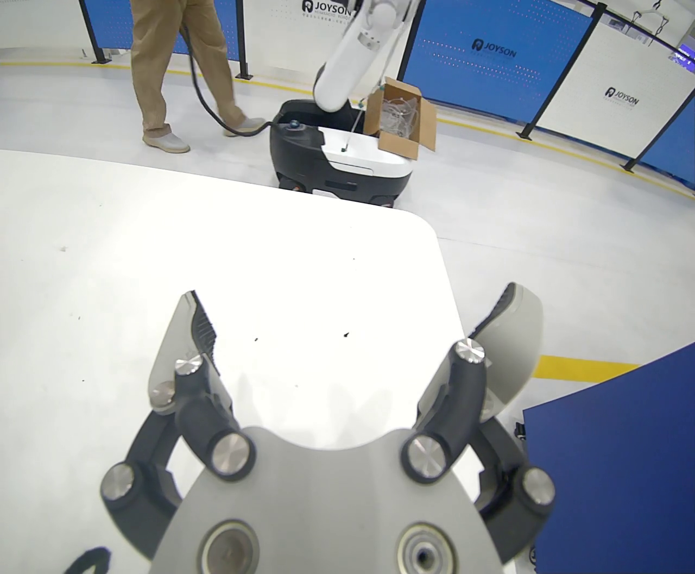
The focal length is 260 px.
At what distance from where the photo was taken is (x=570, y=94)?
2.21m

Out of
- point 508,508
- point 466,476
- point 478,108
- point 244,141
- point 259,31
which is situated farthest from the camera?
point 478,108

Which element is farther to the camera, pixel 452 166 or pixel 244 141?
pixel 452 166

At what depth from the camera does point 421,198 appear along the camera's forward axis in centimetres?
158.5

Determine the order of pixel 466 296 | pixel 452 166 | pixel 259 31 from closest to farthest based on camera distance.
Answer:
pixel 466 296 → pixel 452 166 → pixel 259 31

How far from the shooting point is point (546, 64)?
204.3 centimetres

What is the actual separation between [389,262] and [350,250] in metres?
0.06

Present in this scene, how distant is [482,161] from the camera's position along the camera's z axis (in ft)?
6.64

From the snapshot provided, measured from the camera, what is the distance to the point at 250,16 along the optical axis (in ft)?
6.61

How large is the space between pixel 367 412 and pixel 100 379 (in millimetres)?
233

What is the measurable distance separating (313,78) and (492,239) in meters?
2.17

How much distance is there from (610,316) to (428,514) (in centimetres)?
183.7

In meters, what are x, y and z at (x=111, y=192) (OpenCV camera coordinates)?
(-0.313, -0.125, 0.356)

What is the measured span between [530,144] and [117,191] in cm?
335.0

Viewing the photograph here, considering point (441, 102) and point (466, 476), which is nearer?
point (466, 476)

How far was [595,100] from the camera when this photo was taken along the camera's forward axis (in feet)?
7.25

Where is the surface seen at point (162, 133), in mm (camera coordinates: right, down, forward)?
(-1004, -862, 1492)

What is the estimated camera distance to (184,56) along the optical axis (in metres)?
2.31

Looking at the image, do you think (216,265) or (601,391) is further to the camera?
(601,391)

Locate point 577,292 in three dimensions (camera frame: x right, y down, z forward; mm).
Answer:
(1298, 61, 1292)

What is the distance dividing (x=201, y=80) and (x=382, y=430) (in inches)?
117.39

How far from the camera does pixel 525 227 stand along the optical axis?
156.5 centimetres

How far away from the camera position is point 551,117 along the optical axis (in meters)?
2.40
